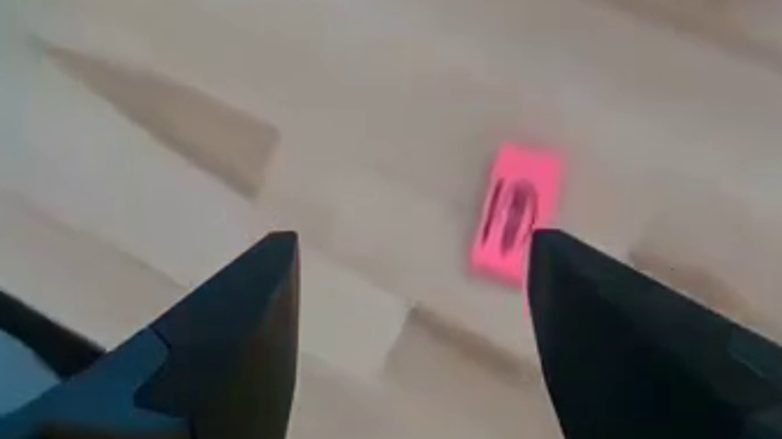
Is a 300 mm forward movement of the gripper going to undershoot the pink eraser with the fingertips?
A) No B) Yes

A

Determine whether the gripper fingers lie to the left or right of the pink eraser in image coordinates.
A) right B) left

B

